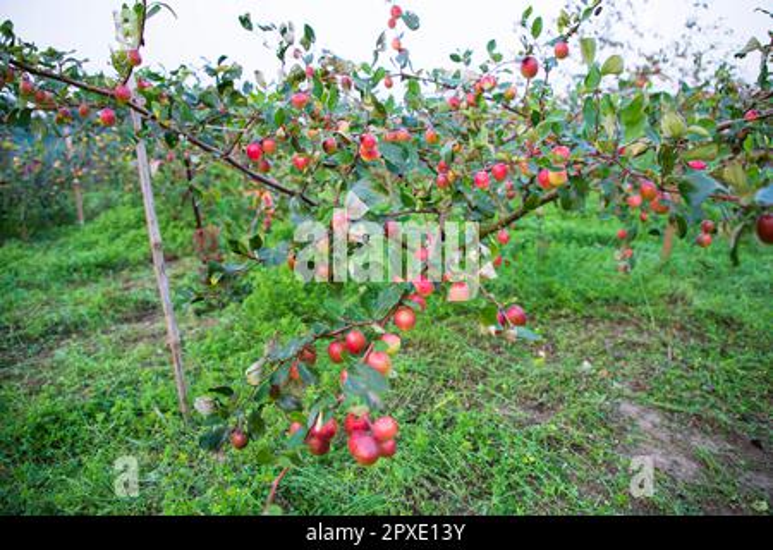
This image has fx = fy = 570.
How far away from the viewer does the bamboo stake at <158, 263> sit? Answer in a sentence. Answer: From the lens, the bamboo stake at <158, 263> is about 212 cm away.
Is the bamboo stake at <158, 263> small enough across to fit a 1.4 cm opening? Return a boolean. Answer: false
